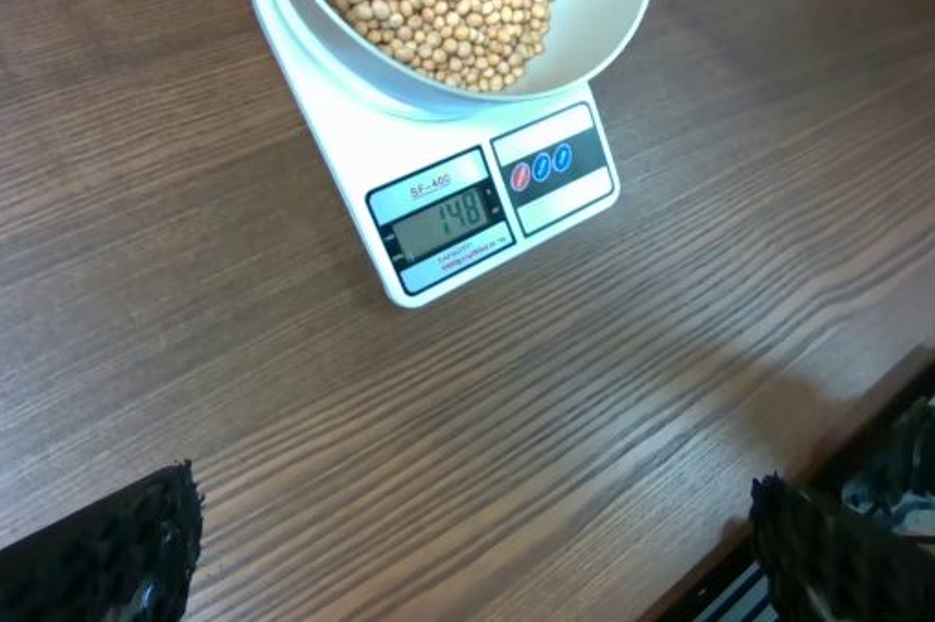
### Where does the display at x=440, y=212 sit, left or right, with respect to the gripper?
left

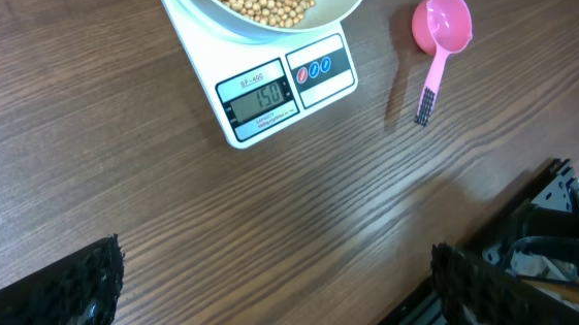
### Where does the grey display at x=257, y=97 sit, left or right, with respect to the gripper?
left

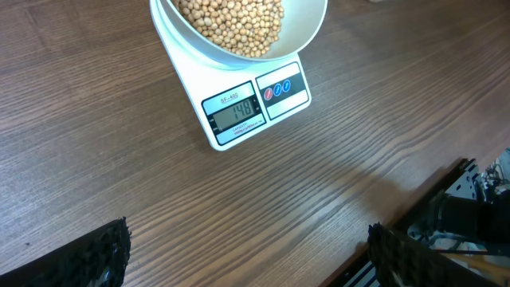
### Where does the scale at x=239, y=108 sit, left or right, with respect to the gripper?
left

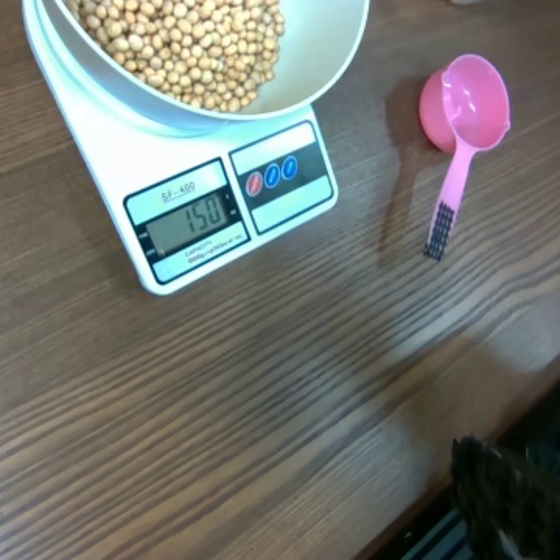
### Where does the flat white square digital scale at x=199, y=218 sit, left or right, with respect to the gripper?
left

